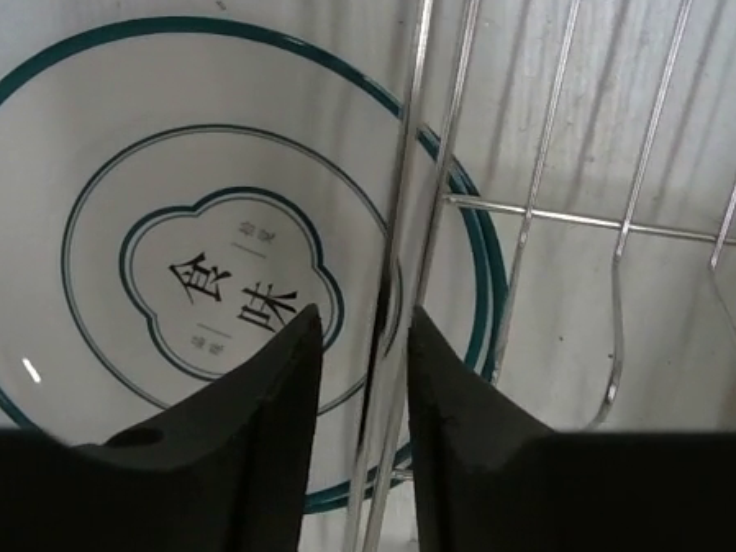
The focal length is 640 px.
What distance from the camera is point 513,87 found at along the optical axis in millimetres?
204

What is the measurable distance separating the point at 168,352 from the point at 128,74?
0.106m

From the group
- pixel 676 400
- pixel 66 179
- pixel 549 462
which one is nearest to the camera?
pixel 549 462

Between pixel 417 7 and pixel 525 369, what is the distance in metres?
0.138

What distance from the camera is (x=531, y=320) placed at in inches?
9.41

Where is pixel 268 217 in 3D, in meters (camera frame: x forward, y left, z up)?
(0.229, 0.035, 0.021)

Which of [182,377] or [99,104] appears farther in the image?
[182,377]

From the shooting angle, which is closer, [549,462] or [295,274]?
[549,462]

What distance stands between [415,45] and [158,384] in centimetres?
16.5

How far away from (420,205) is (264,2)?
0.083 m

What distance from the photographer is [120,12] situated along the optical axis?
203 mm

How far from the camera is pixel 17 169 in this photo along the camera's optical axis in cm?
22.7

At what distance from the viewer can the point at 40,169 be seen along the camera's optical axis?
0.227 m

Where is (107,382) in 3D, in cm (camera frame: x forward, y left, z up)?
(26.3, 10.5, -4.3)

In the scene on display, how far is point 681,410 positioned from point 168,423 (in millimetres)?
228

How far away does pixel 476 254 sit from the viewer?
228 mm

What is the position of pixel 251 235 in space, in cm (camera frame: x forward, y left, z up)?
(23.2, 4.2, 1.5)

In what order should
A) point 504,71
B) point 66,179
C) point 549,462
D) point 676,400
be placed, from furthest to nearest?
point 676,400, point 66,179, point 504,71, point 549,462

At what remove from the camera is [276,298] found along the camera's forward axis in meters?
0.242

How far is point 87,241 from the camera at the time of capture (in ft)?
0.779

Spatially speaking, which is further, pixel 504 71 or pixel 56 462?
pixel 504 71

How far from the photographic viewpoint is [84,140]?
0.221 m

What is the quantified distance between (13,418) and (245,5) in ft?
0.626
